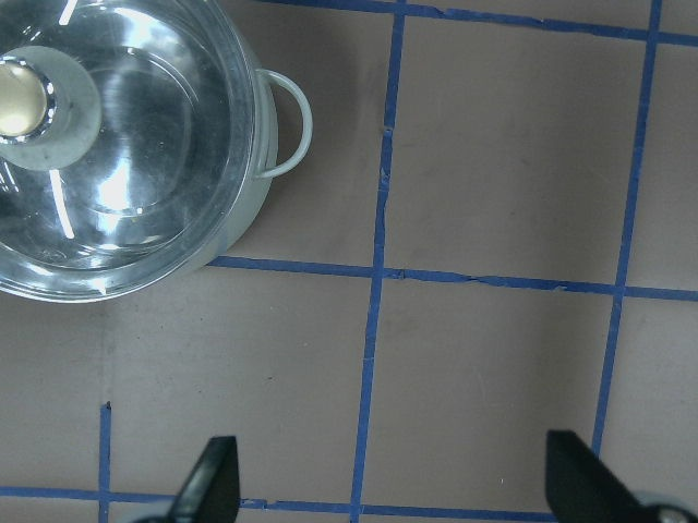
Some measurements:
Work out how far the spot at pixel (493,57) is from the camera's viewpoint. About 46.0cm
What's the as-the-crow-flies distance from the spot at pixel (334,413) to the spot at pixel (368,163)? About 24.1cm
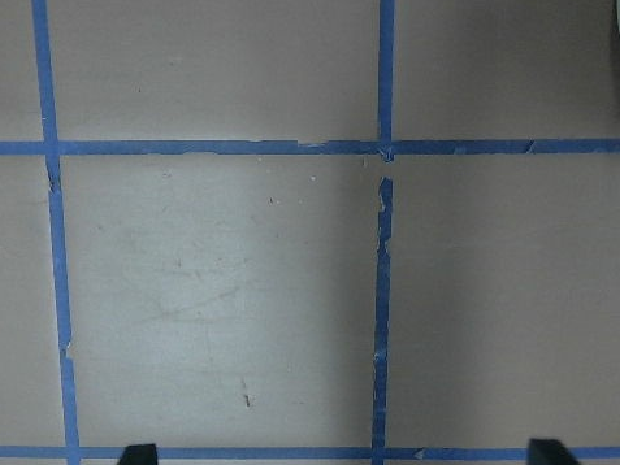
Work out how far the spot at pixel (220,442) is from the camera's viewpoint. About 47.0cm
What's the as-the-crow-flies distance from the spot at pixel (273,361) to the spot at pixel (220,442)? About 7.9cm
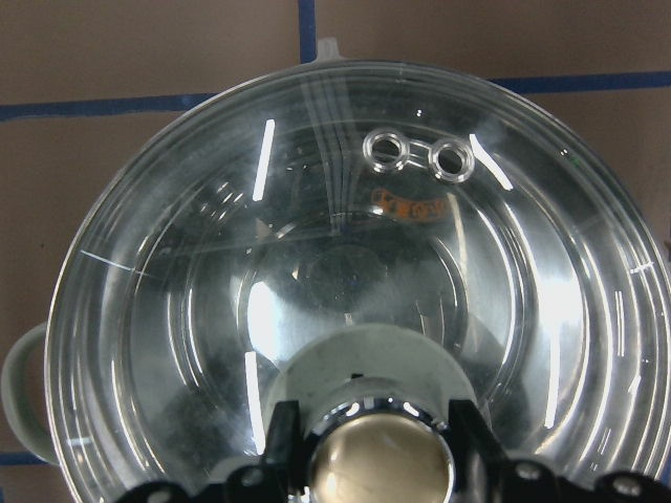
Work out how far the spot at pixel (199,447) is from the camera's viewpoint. About 22.1cm
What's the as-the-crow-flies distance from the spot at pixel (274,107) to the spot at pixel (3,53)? About 22.7cm
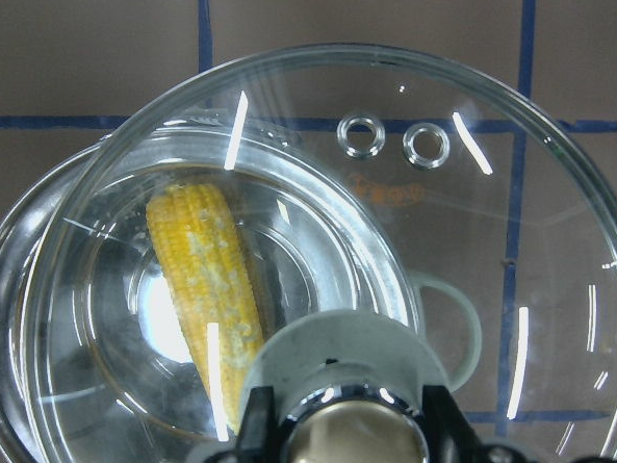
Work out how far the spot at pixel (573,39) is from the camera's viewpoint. About 36.1cm
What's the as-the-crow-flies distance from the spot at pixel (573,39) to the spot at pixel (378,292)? About 25.5cm
